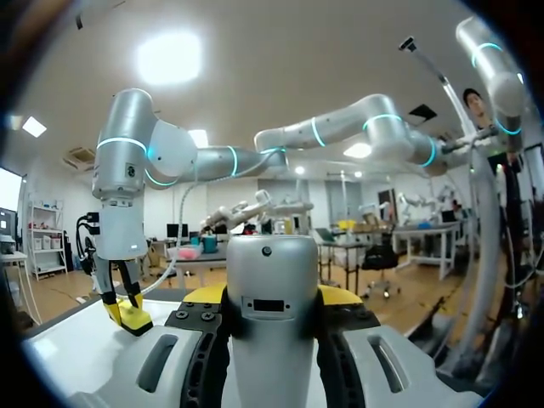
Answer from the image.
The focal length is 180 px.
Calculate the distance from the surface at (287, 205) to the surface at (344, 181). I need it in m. About 3.249 m, straight-line.
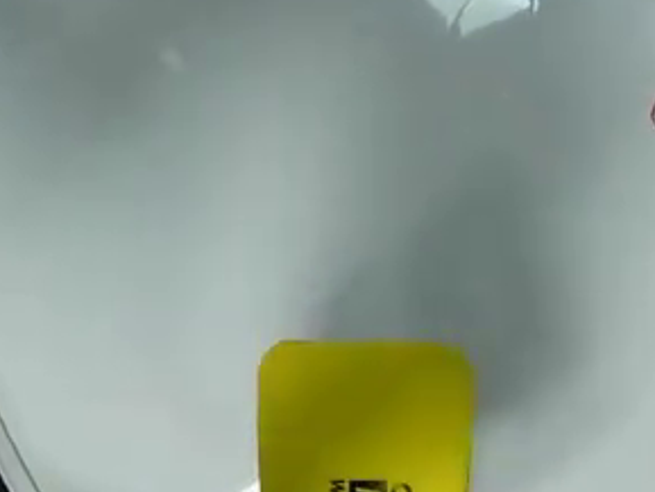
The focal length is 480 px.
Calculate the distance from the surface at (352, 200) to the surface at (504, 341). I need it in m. About 0.077 m, straight-line.
